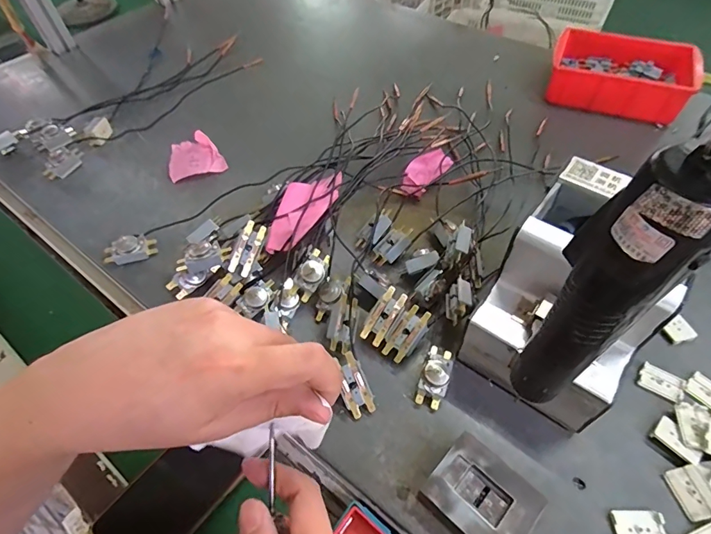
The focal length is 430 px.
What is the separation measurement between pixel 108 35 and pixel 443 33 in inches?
26.07

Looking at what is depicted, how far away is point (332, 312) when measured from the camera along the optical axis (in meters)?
0.452

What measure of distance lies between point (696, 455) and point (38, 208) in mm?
813

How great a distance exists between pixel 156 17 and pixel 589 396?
1018 mm

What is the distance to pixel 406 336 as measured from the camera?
0.430 meters

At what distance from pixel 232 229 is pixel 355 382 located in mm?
244

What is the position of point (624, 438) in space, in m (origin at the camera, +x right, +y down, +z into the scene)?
(0.244, 0.156, 0.386)

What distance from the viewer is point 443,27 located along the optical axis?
33.17 inches

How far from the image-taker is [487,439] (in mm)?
390

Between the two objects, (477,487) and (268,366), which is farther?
(477,487)

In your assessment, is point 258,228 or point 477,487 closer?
point 477,487

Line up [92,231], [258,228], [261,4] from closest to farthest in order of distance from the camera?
[258,228]
[92,231]
[261,4]

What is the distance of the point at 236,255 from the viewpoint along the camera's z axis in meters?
0.464

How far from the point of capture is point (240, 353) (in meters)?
0.197

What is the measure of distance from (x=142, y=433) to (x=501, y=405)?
12.78 inches

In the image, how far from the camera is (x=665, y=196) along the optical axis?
0.151 m

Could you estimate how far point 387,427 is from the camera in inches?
15.71

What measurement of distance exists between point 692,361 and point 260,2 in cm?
97.2

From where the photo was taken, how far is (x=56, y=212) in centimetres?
59.2

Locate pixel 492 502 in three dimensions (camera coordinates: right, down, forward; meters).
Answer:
(0.112, 0.191, 0.346)

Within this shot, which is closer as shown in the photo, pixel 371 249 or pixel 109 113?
pixel 371 249

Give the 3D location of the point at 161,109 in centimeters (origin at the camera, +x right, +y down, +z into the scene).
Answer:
(-31.7, -25.8, 69.8)

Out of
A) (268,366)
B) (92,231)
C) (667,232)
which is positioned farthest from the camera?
(92,231)
